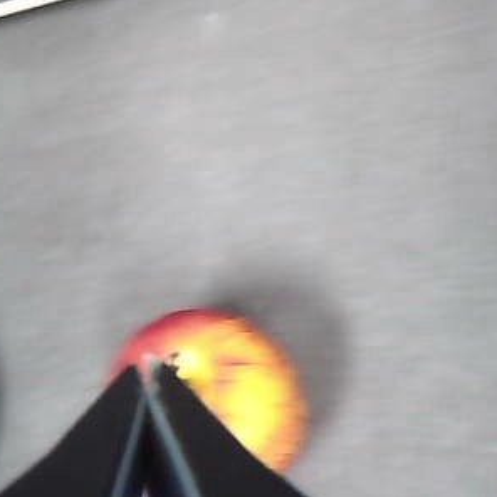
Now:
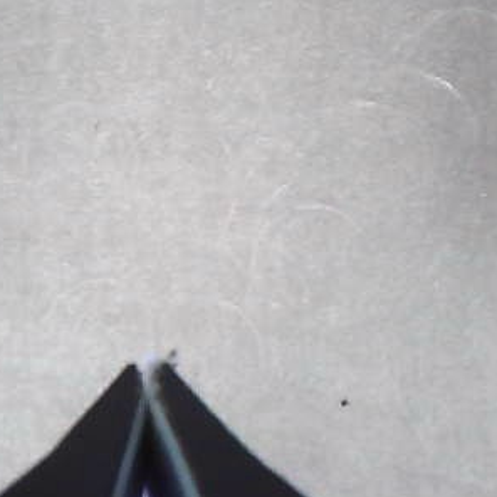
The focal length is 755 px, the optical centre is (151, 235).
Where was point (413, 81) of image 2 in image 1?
out of view
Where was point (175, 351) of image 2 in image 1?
out of view
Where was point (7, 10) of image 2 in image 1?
[154, 233]
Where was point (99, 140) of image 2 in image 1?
hidden
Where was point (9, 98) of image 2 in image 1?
hidden
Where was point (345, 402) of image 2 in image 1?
out of view
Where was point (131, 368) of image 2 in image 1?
on the gripper
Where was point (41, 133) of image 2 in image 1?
hidden
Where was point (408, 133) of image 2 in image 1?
out of view
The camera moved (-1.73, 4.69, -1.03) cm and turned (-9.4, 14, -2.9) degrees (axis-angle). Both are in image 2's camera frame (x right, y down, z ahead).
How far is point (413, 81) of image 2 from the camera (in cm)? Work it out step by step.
Same point in image 1: out of view, so can't triangulate
Depth ≈ 32.7 cm
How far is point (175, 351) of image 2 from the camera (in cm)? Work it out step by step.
Same point in image 1: out of view, so can't triangulate
Depth ≈ 33.8 cm
